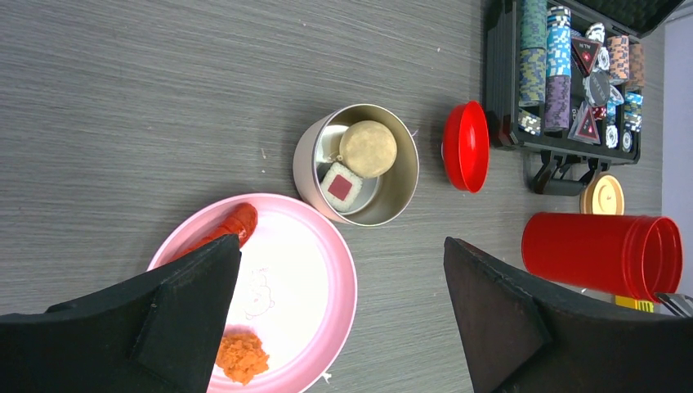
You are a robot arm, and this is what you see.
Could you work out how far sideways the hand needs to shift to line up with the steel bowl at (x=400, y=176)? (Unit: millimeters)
61 mm to the right

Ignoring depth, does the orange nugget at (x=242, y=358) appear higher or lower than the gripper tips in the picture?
lower

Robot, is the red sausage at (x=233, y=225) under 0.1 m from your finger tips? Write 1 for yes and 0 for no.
0

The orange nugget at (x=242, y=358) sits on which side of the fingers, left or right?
left

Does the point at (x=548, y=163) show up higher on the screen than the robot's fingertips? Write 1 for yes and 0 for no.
1

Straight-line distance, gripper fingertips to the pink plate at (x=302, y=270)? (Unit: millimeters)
224 mm

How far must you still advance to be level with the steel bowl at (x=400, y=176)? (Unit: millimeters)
177 mm

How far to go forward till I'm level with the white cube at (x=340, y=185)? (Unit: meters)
0.16 m

